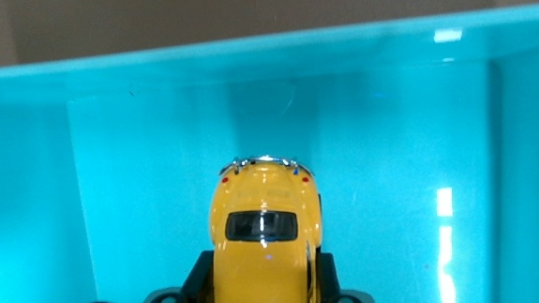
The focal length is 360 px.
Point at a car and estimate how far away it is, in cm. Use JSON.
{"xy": [266, 205], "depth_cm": 13.8}
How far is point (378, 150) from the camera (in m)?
0.220
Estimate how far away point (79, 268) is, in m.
0.276
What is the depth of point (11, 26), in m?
0.274
